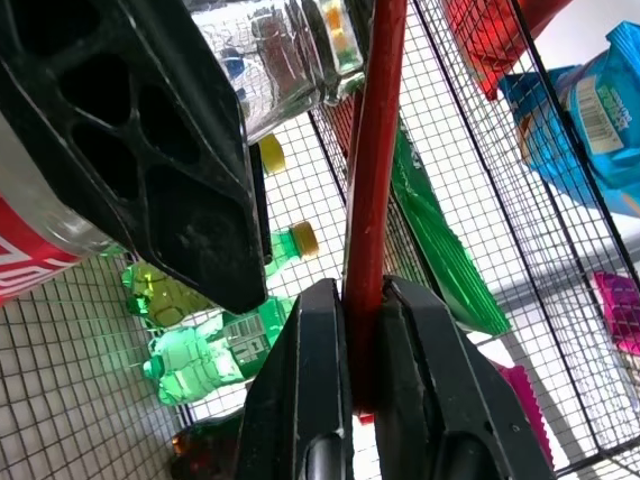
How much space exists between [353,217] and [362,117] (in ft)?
0.059

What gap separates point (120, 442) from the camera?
0.256 m

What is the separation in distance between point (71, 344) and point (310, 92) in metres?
0.220

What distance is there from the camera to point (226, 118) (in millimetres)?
63

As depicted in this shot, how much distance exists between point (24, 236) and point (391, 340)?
0.070 metres

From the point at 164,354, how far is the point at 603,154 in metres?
0.344

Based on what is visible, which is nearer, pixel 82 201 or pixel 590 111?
pixel 82 201

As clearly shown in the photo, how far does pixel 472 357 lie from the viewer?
0.069 meters

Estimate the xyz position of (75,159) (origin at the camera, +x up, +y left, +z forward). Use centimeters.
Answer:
(1.1, 3.3, 5.9)

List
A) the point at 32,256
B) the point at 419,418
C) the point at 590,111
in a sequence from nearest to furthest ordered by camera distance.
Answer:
the point at 419,418 → the point at 32,256 → the point at 590,111

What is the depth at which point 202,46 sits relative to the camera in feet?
0.204

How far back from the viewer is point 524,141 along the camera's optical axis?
1.214 feet

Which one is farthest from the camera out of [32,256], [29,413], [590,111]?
[590,111]

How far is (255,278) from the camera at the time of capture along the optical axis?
68 millimetres

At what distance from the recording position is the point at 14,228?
7.9cm

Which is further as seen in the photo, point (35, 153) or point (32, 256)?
point (32, 256)

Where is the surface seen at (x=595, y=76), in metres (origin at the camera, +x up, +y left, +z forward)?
(0.095, -0.161, 0.262)

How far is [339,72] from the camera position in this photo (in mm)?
96

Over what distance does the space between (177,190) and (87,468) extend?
0.218 meters

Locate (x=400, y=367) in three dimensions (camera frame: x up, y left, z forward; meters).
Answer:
(-0.019, -0.012, 0.067)

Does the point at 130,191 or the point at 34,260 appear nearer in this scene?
the point at 130,191

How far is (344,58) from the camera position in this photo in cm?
9.4

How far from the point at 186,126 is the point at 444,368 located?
0.051 meters
